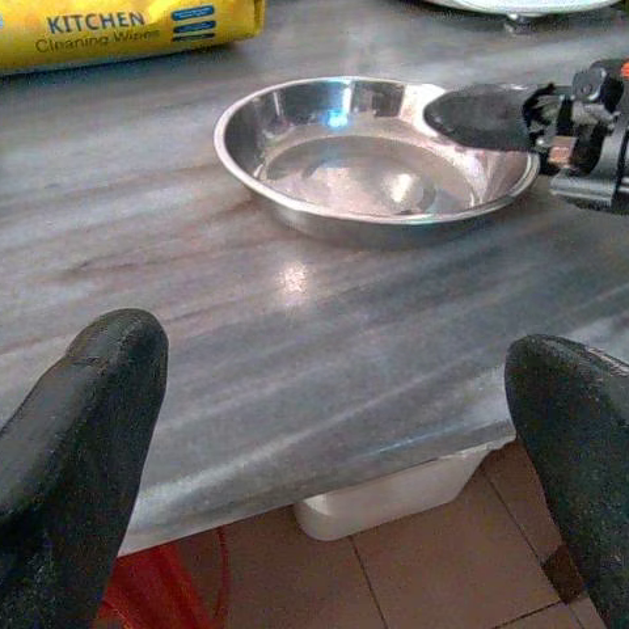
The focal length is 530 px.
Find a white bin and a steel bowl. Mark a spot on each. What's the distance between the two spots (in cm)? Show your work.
White bin: pixel (329, 516), depth ~ 74.8 cm
Steel bowl: pixel (341, 151), depth ~ 29.3 cm
Gap across the image ~ 37.7 cm
Depth gap = 74.8 - 29.3 = 45.5 cm
Distance = sqrt(gap across the image**2 + depth gap**2) = sqrt(37.7**2 + 45.5**2) = 59.1 cm
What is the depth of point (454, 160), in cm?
28.8
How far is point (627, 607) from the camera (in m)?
0.066
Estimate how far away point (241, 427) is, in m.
0.165
